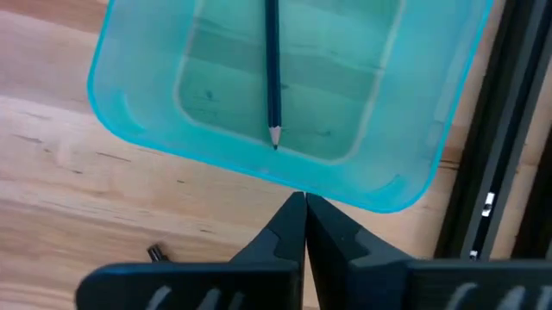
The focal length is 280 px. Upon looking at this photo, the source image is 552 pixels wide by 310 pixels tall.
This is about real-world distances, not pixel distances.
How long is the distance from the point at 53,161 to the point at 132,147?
4.5 centimetres

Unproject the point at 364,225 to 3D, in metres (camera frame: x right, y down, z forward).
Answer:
(0.053, 0.045, 0.179)

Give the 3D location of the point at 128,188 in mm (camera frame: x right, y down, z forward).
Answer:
(-90, 19, 163)

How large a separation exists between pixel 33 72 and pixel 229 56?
4.23 inches

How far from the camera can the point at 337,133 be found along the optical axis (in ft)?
0.563

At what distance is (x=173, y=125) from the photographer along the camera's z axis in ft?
0.530

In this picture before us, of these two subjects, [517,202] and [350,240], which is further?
[517,202]

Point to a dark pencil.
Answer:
[272, 70]

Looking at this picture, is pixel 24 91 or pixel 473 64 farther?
pixel 473 64

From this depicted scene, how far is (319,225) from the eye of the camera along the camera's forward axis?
80 mm

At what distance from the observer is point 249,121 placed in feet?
0.544

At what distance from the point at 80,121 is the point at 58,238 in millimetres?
70

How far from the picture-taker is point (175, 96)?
160 mm

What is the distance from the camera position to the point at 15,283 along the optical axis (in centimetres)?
16.2

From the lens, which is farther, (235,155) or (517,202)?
(517,202)

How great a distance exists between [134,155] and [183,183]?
32 millimetres

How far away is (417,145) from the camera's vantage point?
0.579 ft

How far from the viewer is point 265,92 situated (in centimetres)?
16.5

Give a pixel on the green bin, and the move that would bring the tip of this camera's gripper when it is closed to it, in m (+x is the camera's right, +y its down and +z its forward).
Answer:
[258, 86], offset (-0.024, -0.059, 0.055)
